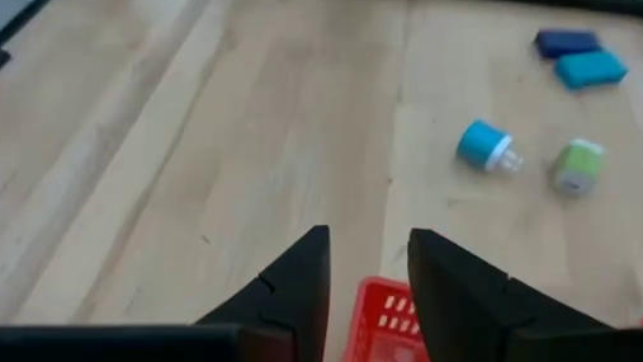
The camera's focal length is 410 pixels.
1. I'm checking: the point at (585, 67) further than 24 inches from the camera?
Nope
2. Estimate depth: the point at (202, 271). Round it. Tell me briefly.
11 inches, roughly.
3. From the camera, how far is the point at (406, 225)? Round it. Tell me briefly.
12 inches, roughly.
